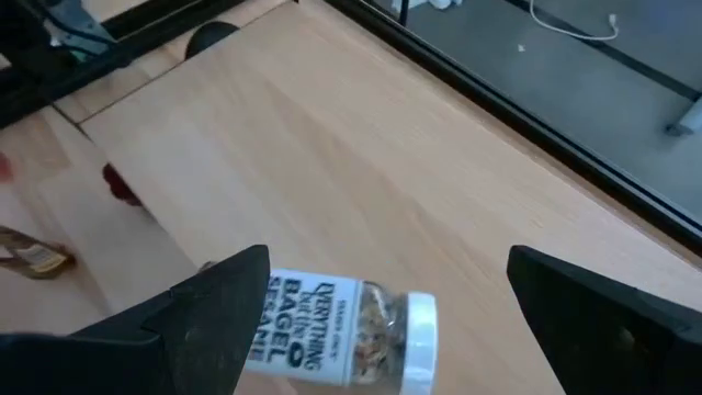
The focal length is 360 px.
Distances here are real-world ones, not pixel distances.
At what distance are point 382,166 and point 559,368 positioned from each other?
6.42 inches

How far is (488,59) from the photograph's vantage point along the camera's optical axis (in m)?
1.621

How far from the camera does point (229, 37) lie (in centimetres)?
28.5

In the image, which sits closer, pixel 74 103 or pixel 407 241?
pixel 407 241

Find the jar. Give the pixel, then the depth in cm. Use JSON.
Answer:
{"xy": [339, 324], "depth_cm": 14.4}

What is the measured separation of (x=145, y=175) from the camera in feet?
0.752

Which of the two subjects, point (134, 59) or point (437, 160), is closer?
point (437, 160)

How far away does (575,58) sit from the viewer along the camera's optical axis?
1612 millimetres

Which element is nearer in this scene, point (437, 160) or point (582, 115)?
point (437, 160)

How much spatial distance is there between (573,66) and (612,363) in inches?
74.43

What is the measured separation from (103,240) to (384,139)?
1.043 ft

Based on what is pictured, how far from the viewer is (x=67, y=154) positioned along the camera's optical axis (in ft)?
1.359

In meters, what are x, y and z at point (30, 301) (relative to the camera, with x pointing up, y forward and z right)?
(-0.097, 0.335, -0.312)

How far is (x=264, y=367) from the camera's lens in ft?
0.453

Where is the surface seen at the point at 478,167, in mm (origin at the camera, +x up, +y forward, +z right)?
(21, 232, 79)

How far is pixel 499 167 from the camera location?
0.762 feet

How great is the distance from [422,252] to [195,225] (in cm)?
13.6

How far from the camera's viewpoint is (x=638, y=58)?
63.27 inches
